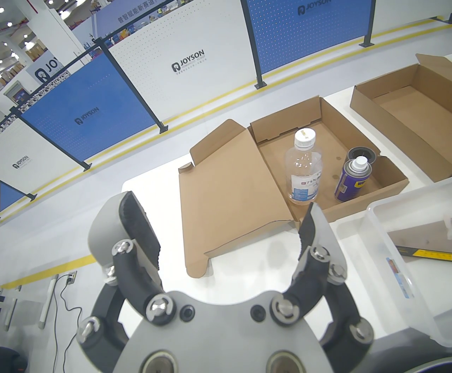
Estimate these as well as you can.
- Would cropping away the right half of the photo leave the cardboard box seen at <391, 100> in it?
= no
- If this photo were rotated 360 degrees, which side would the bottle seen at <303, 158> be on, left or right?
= right
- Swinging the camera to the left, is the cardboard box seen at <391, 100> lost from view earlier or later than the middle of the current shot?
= earlier
